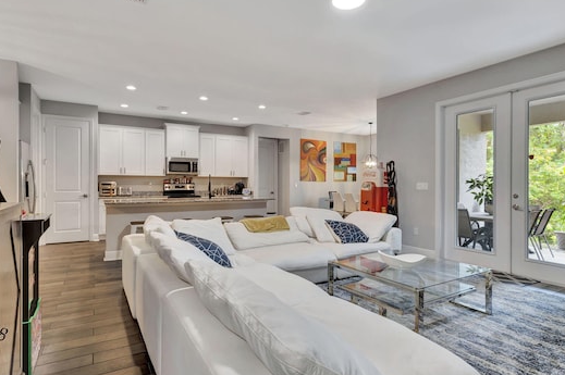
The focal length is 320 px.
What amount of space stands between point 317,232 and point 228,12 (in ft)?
8.45

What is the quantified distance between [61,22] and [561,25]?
4.70 meters

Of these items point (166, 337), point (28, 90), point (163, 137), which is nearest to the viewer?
point (166, 337)

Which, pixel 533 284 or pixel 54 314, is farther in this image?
pixel 533 284

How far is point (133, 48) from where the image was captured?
3.63 m

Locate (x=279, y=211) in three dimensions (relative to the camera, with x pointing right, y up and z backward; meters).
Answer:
(-0.09, -0.66, -9.08)

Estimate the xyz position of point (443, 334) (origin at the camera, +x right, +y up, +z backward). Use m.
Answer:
(1.20, -1.09, -2.40)

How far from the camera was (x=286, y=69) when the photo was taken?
13.9ft

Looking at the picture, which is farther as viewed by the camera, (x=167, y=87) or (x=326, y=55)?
(x=167, y=87)

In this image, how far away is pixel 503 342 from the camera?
2278 millimetres

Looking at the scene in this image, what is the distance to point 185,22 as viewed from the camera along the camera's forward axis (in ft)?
9.93

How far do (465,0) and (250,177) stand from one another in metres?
6.30

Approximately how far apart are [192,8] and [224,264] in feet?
7.18

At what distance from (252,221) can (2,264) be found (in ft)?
8.34

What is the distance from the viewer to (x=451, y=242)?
464 centimetres

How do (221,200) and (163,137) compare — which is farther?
(163,137)

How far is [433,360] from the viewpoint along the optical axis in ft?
4.03

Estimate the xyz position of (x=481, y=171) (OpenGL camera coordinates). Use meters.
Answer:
(2.67, 0.22, -4.28)

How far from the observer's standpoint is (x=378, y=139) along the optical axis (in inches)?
223

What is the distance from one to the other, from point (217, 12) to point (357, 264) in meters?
2.59

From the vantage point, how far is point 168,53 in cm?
378

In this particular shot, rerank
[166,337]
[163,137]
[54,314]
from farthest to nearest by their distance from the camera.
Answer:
[163,137] > [54,314] > [166,337]

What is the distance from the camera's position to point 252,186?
27.1 ft
